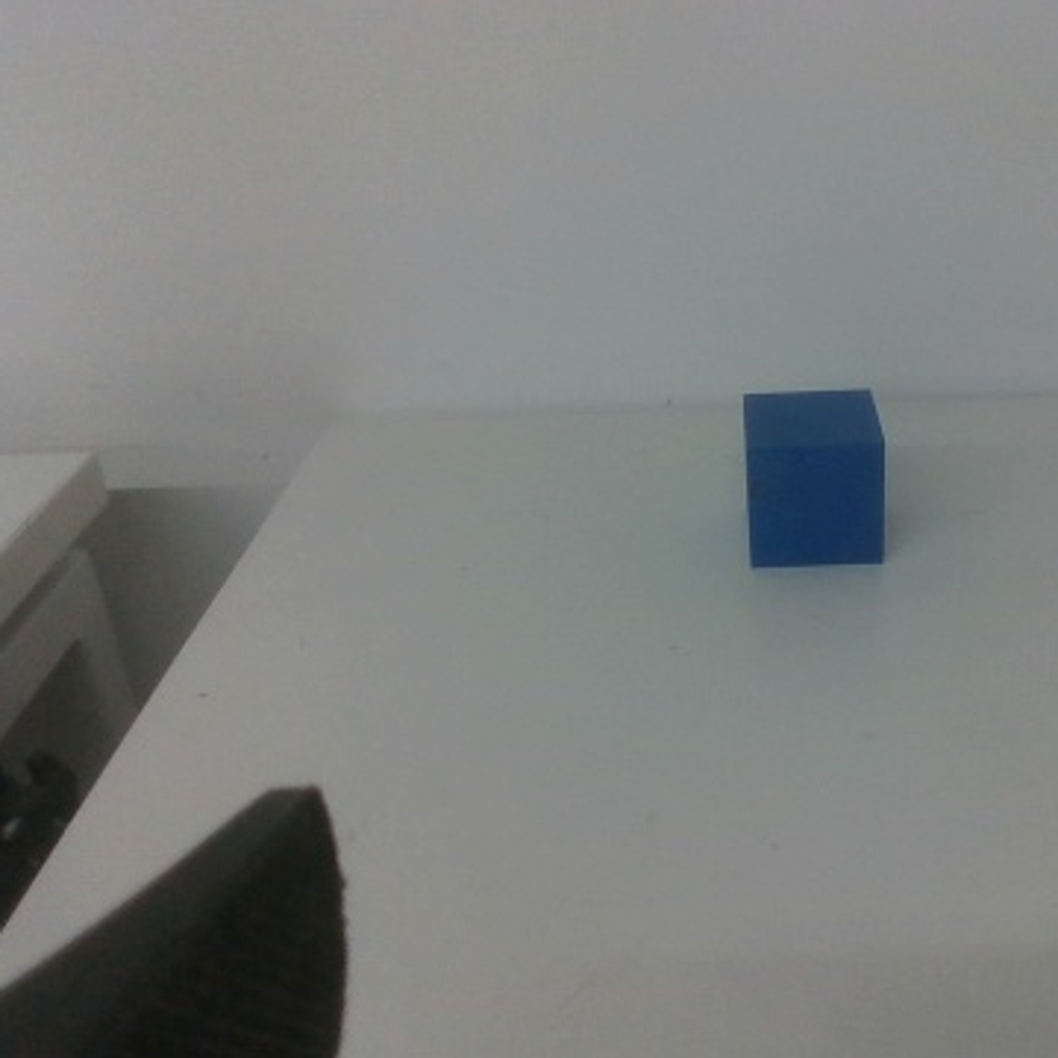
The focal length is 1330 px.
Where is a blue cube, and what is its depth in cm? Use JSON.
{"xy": [815, 436], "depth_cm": 48.6}
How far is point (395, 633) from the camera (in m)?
0.480
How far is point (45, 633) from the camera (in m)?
0.601
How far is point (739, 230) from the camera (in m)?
0.606
